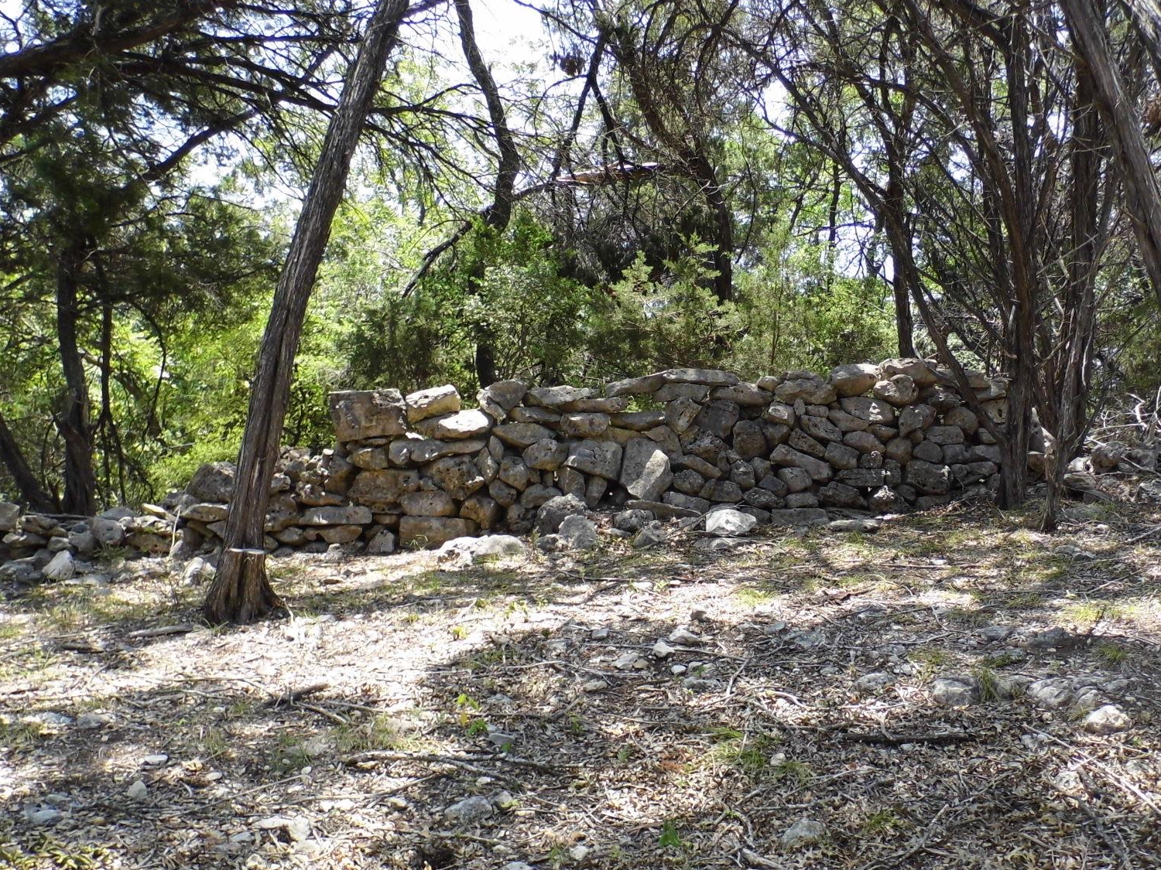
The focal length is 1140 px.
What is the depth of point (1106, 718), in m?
4.09
